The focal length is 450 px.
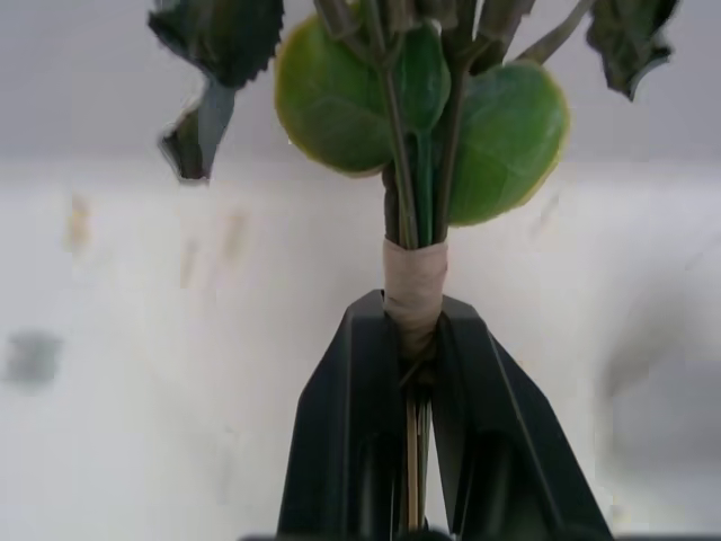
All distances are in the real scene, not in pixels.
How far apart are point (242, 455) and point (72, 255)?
13.4 centimetres

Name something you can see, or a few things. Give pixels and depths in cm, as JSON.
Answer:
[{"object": "stems", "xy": [415, 296], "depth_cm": 7.7}]

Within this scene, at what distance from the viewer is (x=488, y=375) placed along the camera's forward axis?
6.8cm

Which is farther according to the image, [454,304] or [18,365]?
[18,365]

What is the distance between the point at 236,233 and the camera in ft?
0.784

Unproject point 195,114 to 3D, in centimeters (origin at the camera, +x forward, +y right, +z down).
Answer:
(7.9, -3.0, -2.8)

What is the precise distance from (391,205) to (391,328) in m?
0.021

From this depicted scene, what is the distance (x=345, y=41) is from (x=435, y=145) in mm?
21

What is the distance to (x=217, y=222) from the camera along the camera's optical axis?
0.240 meters

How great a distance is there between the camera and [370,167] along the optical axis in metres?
0.075

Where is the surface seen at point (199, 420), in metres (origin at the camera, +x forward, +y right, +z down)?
(0.204, -0.074, 0.069)

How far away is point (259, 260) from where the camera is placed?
0.773 ft

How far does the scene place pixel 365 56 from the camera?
67mm

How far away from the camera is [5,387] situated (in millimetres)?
198

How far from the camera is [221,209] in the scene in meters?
0.242

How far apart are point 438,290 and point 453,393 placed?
0.019m

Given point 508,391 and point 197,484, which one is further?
point 197,484

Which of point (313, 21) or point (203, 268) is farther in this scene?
point (203, 268)
